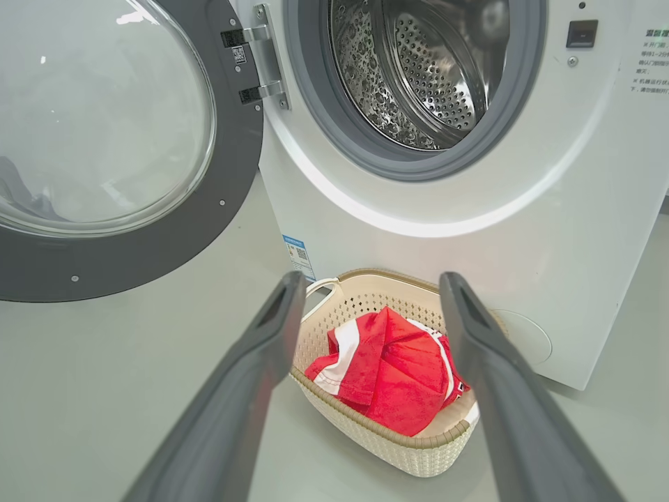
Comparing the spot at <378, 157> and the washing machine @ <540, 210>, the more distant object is the spot at <378, 157>.
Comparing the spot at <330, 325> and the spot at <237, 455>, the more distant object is the spot at <330, 325>.
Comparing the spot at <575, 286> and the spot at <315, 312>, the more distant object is the spot at <315, 312>.
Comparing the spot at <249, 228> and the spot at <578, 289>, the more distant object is the spot at <249, 228>.
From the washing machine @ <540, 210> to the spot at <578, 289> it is 4.4 inches.
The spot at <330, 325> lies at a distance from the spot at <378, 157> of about 10.9 inches.
